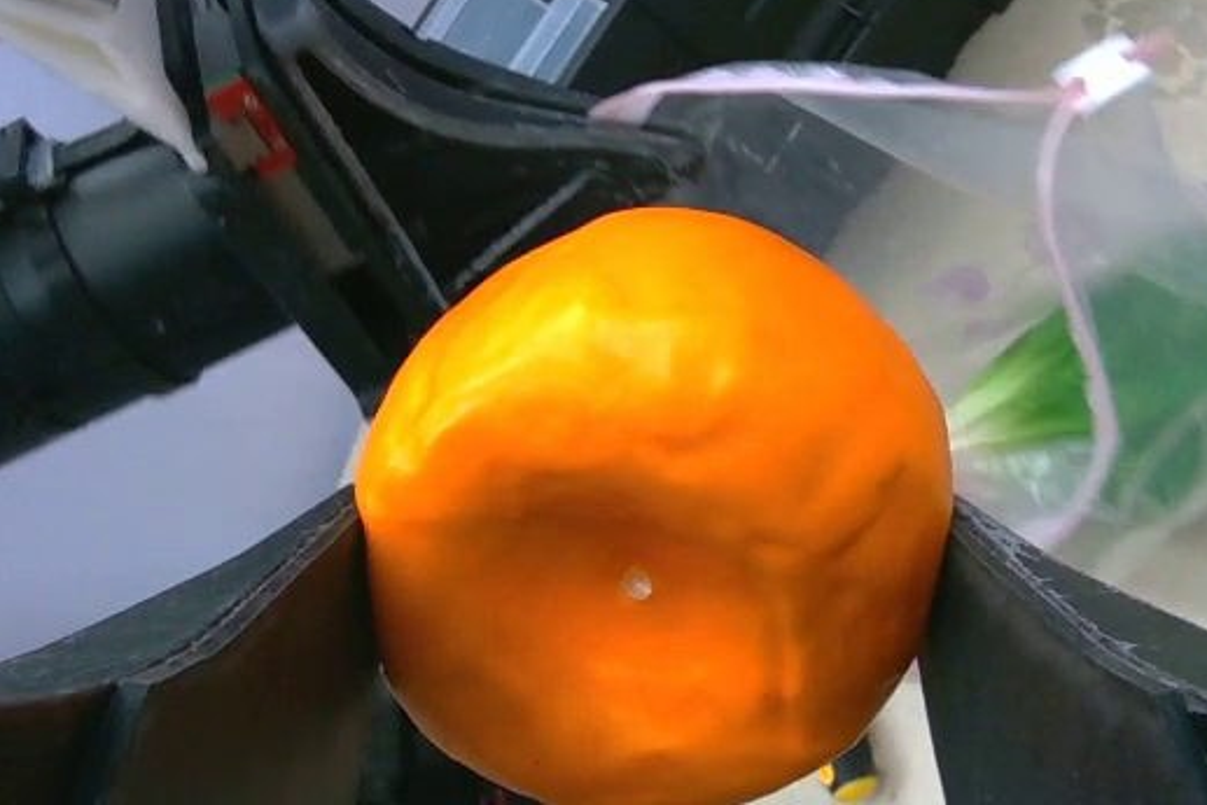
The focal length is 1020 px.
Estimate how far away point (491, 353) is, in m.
0.109
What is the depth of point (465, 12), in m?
0.519
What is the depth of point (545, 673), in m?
0.112
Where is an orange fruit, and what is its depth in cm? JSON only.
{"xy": [654, 477], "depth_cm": 10.5}
